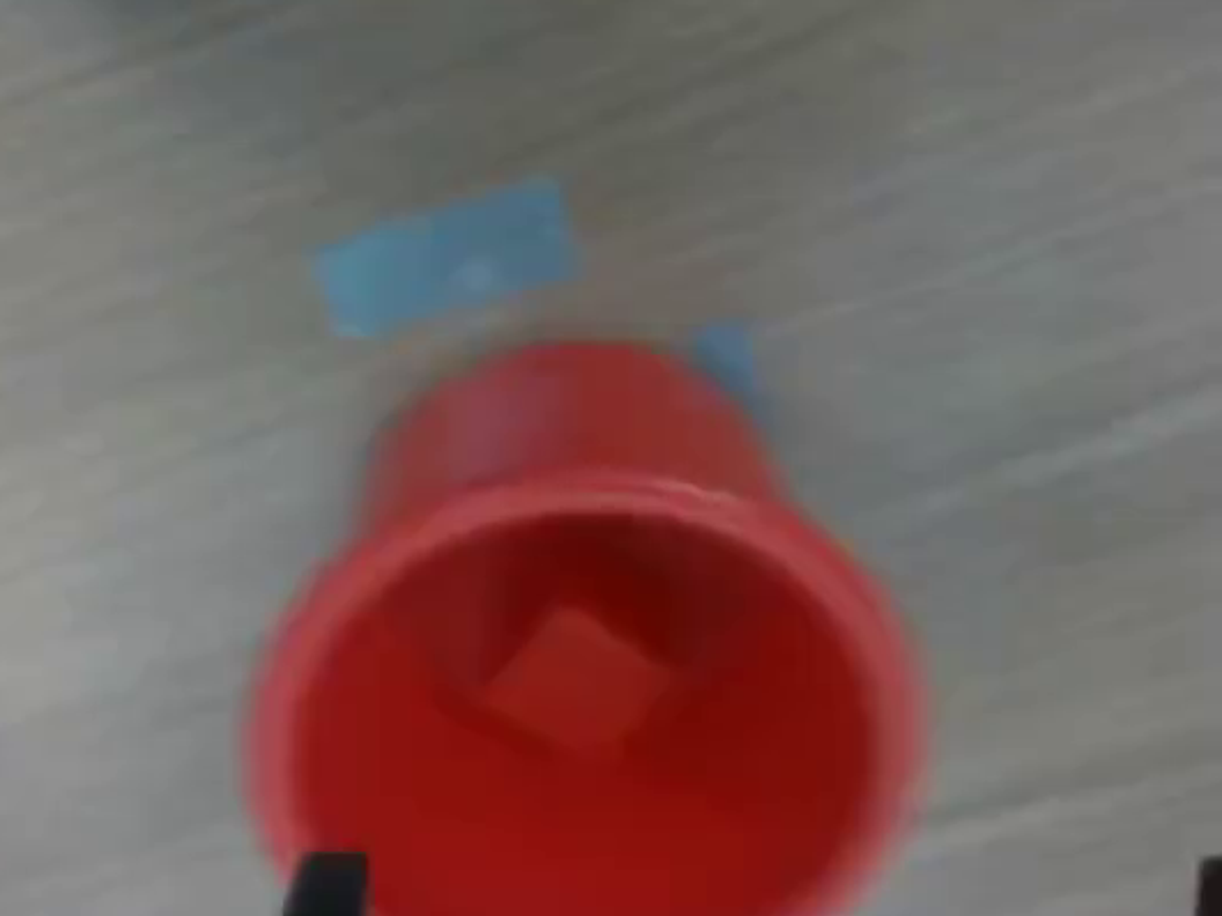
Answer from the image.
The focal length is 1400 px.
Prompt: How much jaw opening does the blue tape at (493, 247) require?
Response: about 17 mm

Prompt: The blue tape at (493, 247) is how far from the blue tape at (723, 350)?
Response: about 46 mm

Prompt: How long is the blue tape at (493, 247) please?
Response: about 45 mm

